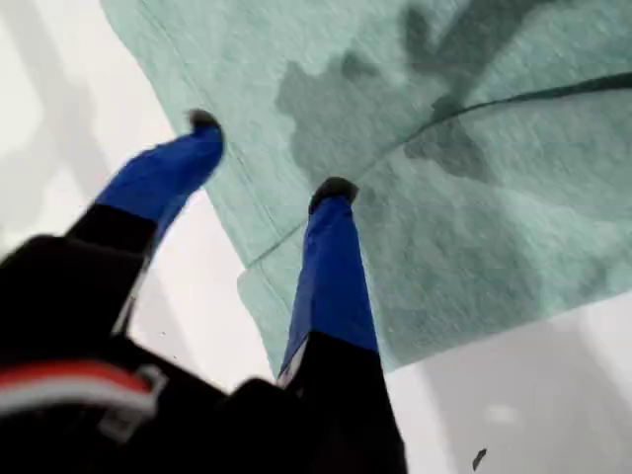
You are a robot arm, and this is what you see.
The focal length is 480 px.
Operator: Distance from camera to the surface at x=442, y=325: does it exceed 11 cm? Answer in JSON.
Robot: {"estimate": true}
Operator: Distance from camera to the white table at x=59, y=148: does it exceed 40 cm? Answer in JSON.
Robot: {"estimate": false}
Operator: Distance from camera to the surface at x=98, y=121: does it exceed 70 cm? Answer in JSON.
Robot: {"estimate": false}
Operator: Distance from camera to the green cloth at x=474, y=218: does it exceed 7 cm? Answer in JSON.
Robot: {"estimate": true}
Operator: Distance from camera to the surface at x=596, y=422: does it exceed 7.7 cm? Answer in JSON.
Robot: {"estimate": true}
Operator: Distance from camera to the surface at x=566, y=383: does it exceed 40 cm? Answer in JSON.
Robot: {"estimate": false}
